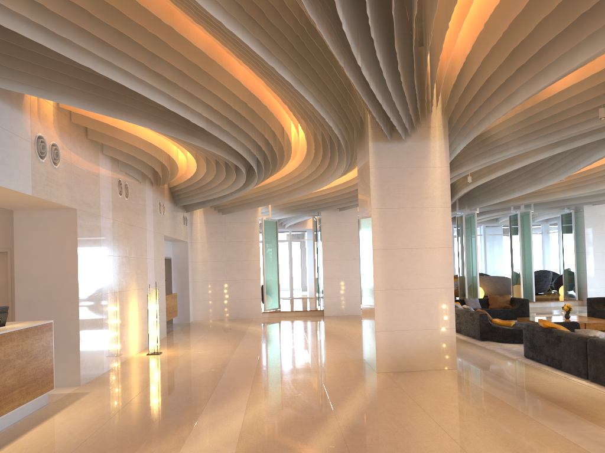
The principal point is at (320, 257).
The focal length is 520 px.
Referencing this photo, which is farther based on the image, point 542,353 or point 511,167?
point 511,167

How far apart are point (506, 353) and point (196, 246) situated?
11.3 m

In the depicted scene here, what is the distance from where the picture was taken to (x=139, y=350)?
35.4 ft

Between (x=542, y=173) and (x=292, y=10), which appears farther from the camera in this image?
(x=542, y=173)

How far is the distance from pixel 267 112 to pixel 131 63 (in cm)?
300

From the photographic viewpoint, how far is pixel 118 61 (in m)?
4.94

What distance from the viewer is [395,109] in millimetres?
7089

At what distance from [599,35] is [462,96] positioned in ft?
8.65

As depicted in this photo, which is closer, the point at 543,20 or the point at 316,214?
the point at 543,20

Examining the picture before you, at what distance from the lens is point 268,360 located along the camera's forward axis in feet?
30.6

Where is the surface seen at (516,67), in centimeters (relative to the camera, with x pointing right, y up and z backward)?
(208, 201, -557)

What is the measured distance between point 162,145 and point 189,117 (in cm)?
357

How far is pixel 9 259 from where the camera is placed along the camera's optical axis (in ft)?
25.5

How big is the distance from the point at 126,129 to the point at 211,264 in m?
9.42

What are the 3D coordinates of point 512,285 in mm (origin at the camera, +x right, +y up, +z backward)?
(7056, -1071, -19268)

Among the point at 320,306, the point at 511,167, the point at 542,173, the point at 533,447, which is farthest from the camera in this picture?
the point at 320,306

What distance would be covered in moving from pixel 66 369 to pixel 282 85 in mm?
5154

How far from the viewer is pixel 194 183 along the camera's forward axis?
1340 cm

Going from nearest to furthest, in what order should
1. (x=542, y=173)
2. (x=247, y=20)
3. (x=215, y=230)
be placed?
(x=247, y=20) < (x=542, y=173) < (x=215, y=230)

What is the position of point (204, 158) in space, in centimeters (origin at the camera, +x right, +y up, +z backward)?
(-234, 197, -1053)

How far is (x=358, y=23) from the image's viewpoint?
4944 mm

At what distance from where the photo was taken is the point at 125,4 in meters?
4.47

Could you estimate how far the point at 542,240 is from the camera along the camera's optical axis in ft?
85.7
